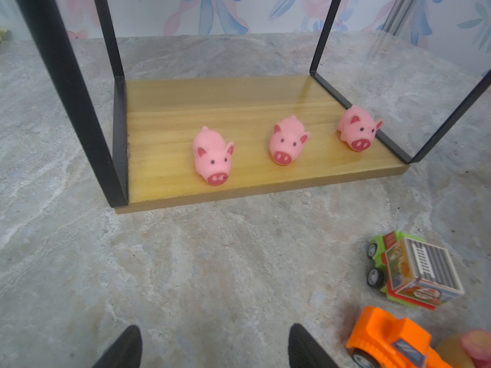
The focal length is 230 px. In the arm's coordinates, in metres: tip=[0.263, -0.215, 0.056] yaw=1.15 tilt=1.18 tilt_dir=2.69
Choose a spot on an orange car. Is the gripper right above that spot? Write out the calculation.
Orange car: at (389, 348)
Going straight down, the gripper lands at: (208, 359)
Gap right in the picture ~ 0.094 m
Gap up in the picture ~ 0.001 m
Picture right, in the arm's axes = (cos(yaw), sin(yaw)) = (cos(1.15), sin(1.15)) = (0.408, 0.913)
Picture up, in the arm's axes = (-sin(yaw), cos(yaw)) = (-0.913, 0.408)
Move = gap right * picture right + gap up * picture up = 0.094 * (0.408, 0.913) + 0.001 * (-0.913, 0.408) = (0.037, 0.086) m
Goal = tip + move = (0.263, -0.215) + (0.037, 0.086) = (0.300, -0.129) m
Distance to move = sqrt(0.037**2 + 0.086**2) = 0.094 m
Lined up (within 0.02 m)? 0.094 >= 0.02, so no
